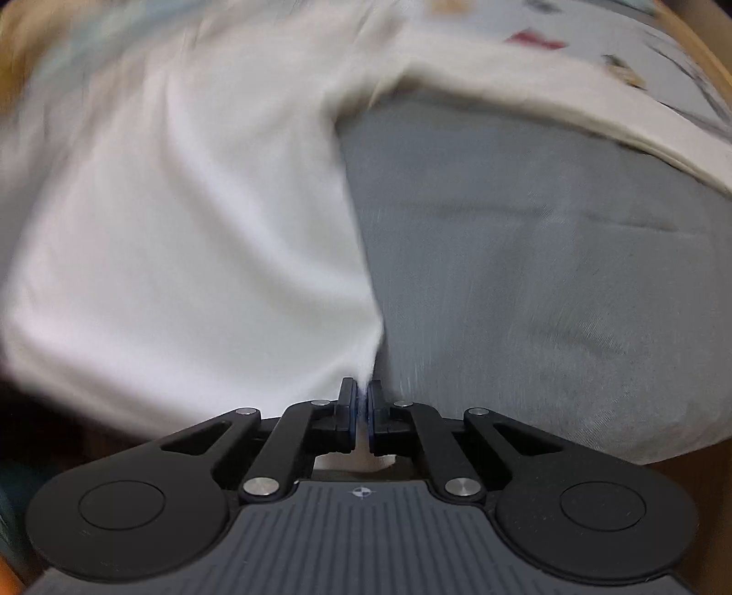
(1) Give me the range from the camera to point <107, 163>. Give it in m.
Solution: Maybe 0.299 m.
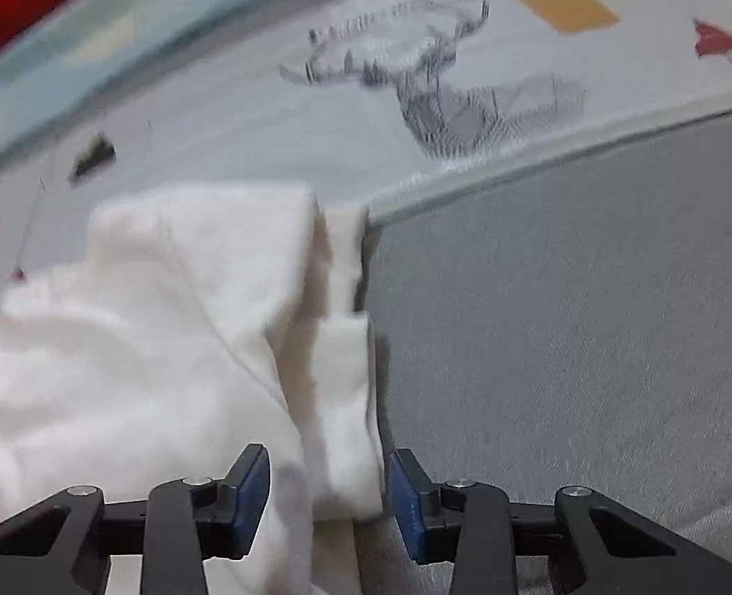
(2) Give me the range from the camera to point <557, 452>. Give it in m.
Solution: Maybe 0.202 m.
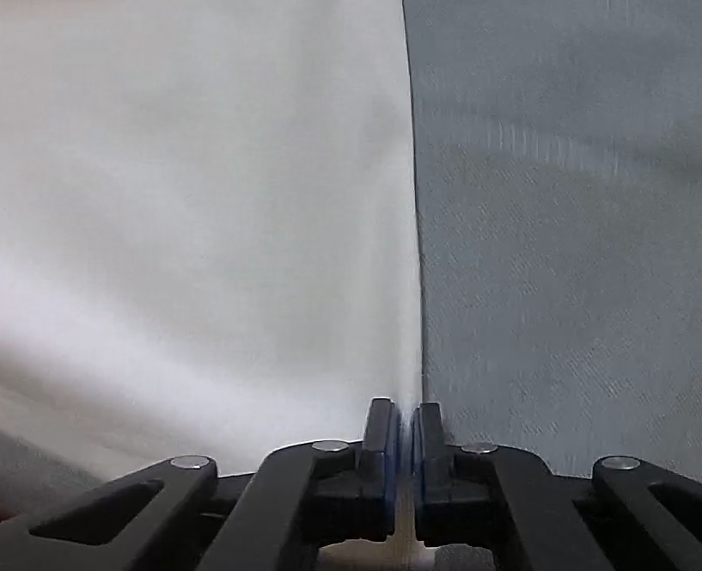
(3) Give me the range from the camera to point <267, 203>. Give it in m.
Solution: Maybe 0.195 m.
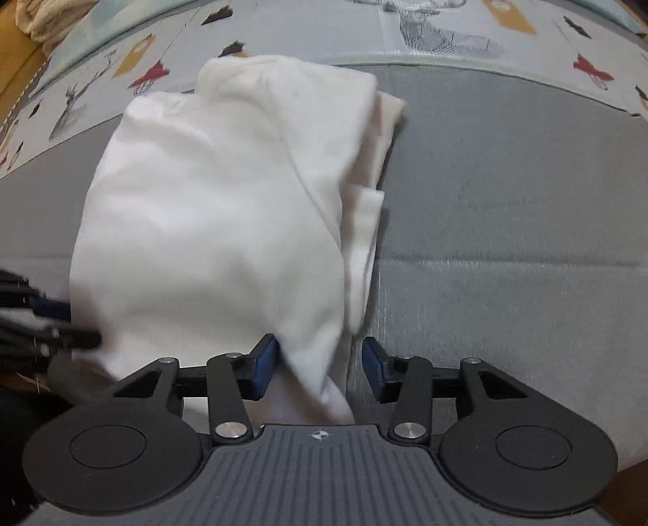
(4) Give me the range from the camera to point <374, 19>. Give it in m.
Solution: Maybe 0.270 m.
